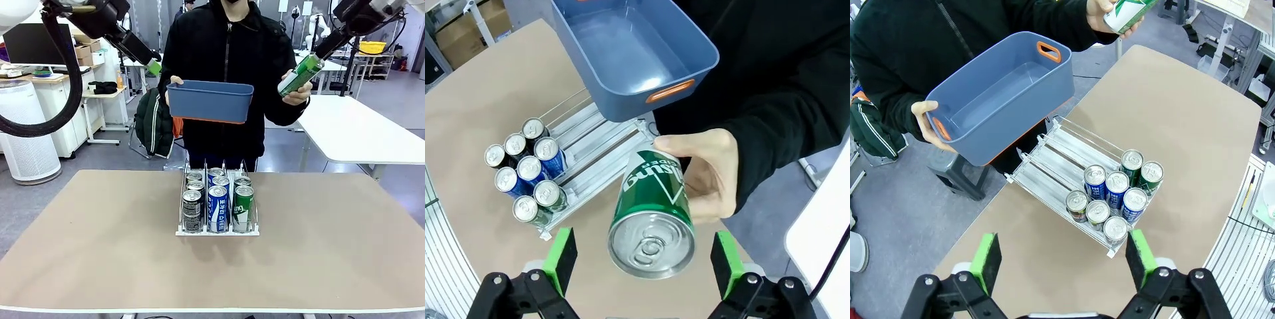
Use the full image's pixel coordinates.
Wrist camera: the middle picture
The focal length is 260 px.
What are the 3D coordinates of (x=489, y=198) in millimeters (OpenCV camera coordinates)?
(-389, 102, 590)

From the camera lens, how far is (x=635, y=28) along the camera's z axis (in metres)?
0.473

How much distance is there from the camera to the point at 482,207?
0.581m

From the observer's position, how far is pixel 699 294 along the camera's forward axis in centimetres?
55.7

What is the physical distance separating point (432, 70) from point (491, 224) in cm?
171.2

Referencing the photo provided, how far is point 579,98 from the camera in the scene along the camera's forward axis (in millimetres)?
703

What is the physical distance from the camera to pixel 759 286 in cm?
8.5

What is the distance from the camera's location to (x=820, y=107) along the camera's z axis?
36.3 cm

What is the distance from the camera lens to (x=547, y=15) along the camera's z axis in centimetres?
193.8

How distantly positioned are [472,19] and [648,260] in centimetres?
210.1

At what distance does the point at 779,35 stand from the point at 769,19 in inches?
1.41

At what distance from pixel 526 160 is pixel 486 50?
0.559 metres

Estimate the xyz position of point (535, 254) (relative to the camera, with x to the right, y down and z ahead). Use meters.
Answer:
(-0.247, 0.229, 0.558)

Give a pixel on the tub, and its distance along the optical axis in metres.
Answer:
(626,44), 0.454 metres

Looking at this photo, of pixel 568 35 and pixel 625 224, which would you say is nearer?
pixel 625 224

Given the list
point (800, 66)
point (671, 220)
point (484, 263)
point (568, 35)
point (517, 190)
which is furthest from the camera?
point (484, 263)

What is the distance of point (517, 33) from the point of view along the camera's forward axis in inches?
30.50

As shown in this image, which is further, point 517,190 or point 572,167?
point 572,167
